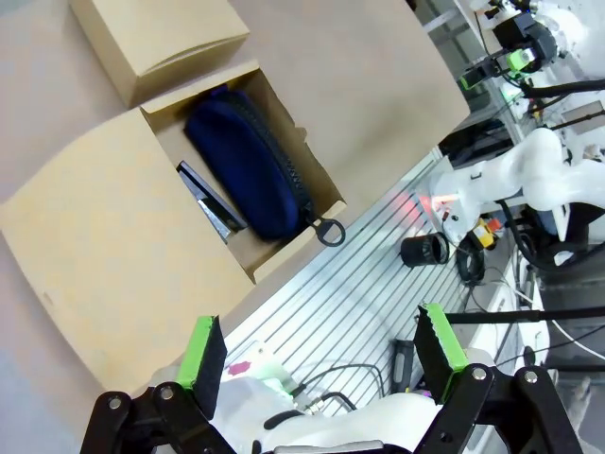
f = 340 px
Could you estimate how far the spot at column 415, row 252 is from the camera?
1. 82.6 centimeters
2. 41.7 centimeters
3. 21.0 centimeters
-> 1.
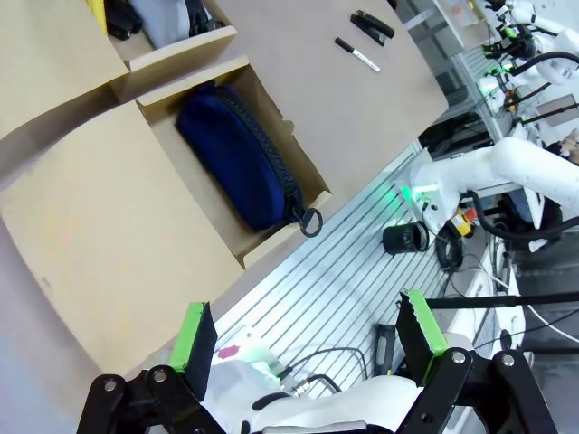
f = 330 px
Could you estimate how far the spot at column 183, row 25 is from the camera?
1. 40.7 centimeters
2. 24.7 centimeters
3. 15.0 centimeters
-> 1.
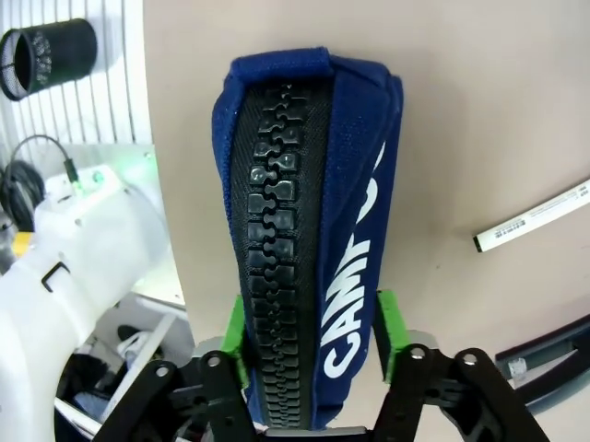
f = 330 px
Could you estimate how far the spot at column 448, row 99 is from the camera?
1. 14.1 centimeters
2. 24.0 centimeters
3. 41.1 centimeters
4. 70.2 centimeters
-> 1.
